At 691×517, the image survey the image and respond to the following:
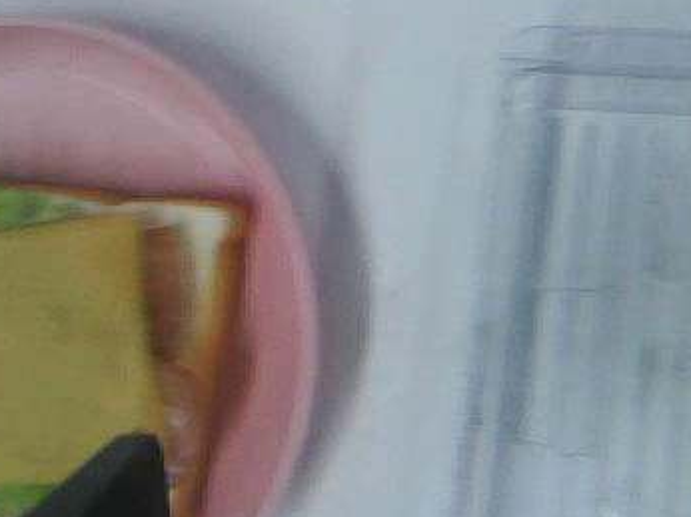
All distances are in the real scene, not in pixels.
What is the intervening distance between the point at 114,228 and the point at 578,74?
0.506 ft

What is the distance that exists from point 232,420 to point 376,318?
59mm

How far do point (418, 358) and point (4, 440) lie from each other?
0.438ft

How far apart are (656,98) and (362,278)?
4.40 inches

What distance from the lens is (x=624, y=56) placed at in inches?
12.33

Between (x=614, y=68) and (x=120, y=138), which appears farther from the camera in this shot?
(x=120, y=138)

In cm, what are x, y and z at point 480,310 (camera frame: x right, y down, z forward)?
(4.4, 1.7, 32.6)

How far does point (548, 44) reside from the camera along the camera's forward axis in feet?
1.043

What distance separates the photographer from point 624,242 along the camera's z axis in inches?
12.40

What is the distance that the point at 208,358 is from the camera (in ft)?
1.054

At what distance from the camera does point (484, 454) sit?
32.7 cm

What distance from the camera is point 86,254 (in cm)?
31.6

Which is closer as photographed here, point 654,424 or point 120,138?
point 654,424

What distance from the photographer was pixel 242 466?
338mm

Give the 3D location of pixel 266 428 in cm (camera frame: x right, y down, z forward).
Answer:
(-2.6, 5.5, 33.1)

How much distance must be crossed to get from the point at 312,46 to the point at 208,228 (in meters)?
0.071

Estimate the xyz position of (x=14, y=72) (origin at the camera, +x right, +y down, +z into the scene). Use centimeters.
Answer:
(-11.0, -6.2, 34.5)

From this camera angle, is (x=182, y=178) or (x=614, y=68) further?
(x=182, y=178)

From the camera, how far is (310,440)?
339 mm

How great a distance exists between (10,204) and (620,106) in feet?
0.644

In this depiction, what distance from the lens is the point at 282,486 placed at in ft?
1.022
